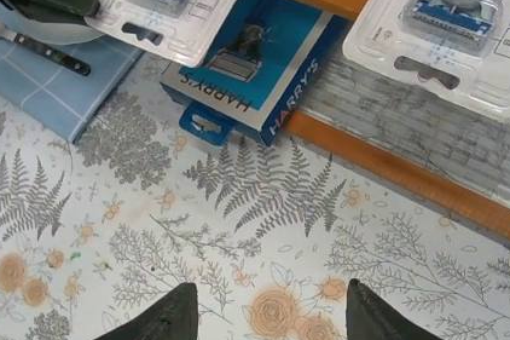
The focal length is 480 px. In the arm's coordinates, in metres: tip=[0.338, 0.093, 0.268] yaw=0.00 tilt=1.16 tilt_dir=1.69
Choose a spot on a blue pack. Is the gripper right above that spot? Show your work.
Blue pack: pixel (268, 51)
Spot straight below the gripper: (356, 337)
Offset right in the picture: about -0.057 m
Offset up in the picture: about 0.234 m
Picture right, in the arm's axes = (cos(yaw), sin(yaw)) = (cos(0.00), sin(0.00)) = (1.000, 0.000)
Picture up, in the arm's axes = (-sin(yaw), cos(yaw)) = (0.000, 1.000)
Move = offset right * picture right + offset up * picture up = -0.057 * (1.000, 0.000) + 0.234 * (0.000, 1.000) = (-0.057, 0.234) m
Goal = tip + move = (0.338, 0.093) + (-0.057, 0.234) = (0.281, 0.327) m
Distance to move = sqrt((-0.057)^2 + 0.234^2) = 0.241 m
Lined up (within 0.02 m)? 0.241 >= 0.02, so no
